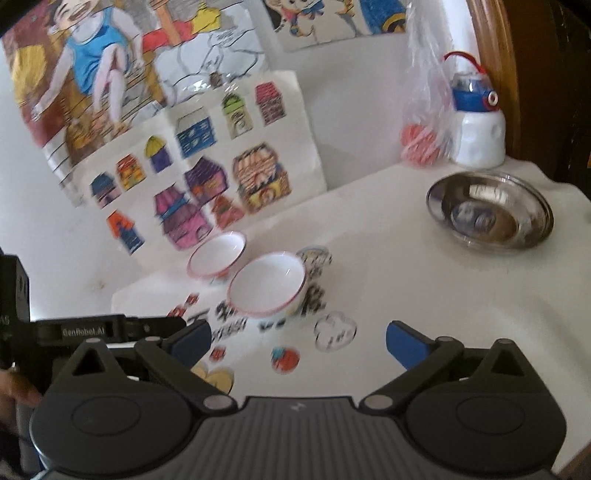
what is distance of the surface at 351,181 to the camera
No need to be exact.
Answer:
18 inches.
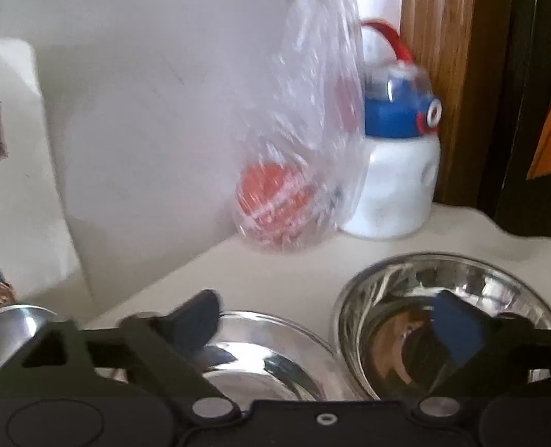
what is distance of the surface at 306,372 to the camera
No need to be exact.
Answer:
8 inches.
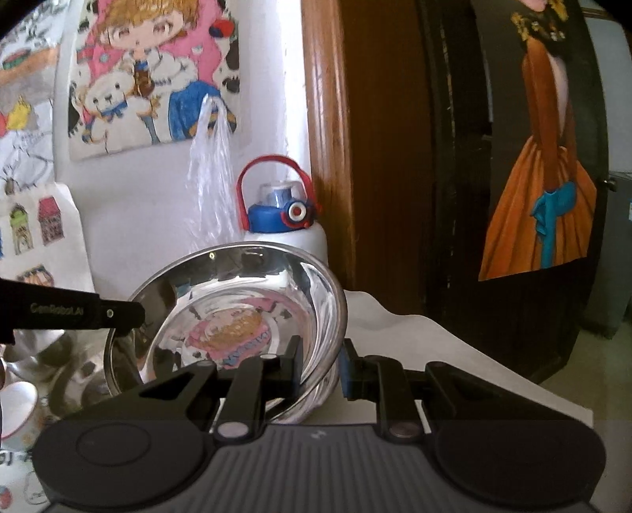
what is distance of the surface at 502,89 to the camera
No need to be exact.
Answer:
17 inches.
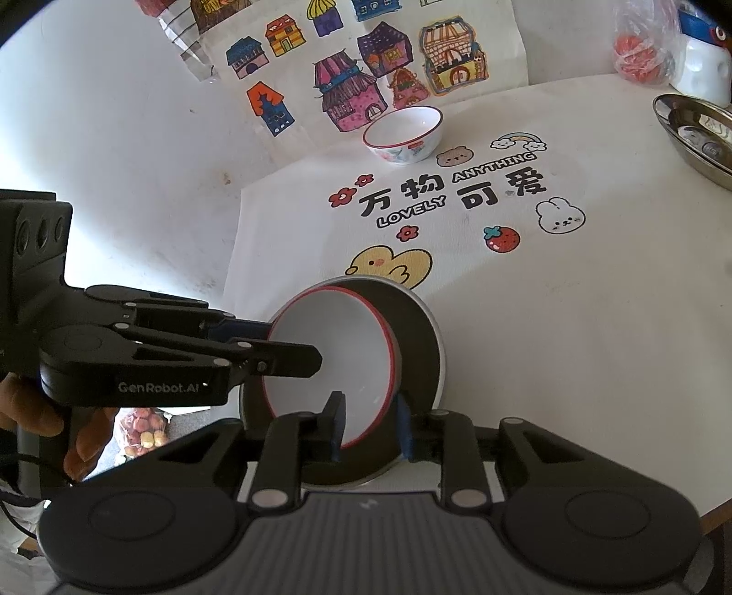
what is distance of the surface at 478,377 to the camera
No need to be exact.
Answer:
8 inches.
